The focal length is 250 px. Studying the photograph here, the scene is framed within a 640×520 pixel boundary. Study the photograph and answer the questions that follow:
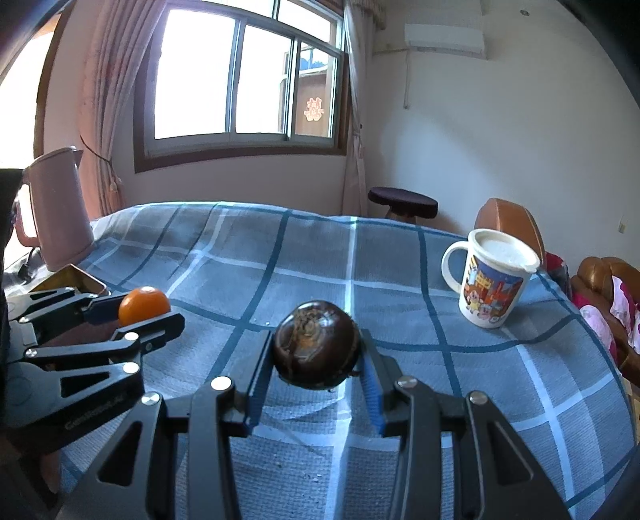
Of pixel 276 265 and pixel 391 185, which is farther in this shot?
pixel 391 185

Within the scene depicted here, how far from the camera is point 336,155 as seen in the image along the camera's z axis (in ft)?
6.826

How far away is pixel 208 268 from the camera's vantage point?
11.96 inches

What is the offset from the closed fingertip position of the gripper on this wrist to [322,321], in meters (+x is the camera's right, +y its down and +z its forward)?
(0.003, -0.016, -0.024)

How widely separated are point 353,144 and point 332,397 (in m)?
2.403

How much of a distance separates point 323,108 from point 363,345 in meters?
2.382

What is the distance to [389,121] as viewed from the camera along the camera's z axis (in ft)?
6.695

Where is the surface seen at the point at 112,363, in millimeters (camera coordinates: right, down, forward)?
(-98, 44, 84)

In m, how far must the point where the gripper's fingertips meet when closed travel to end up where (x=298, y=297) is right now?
0.150

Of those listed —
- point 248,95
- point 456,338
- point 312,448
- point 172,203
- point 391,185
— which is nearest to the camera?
point 312,448

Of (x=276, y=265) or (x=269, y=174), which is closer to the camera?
(x=276, y=265)

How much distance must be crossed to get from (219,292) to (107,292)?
0.435 feet

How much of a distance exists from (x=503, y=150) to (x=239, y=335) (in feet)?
7.951

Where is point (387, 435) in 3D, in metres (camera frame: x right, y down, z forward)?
(0.024, 0.052, 0.063)

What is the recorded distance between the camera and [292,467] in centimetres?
11.7

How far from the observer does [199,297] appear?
25.8 centimetres

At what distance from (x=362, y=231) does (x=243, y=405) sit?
30.5 centimetres

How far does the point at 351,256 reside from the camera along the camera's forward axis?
1.081ft

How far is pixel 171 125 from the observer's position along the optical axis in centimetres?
98.2

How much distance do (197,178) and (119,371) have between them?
1360 millimetres

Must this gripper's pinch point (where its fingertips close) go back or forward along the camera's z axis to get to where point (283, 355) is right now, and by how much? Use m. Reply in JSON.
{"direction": "back", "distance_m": 0.027}

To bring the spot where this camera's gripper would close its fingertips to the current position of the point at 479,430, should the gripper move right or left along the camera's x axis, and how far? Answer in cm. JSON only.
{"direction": "right", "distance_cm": 4.8}

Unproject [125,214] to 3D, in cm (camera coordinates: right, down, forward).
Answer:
(-39.2, -12.5, 39.0)

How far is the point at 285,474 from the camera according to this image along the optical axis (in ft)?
0.368

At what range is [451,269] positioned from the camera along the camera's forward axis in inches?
11.74

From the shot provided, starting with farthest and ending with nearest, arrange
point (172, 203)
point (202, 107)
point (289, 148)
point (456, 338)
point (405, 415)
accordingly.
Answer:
1. point (289, 148)
2. point (202, 107)
3. point (172, 203)
4. point (456, 338)
5. point (405, 415)

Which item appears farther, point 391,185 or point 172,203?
point 391,185
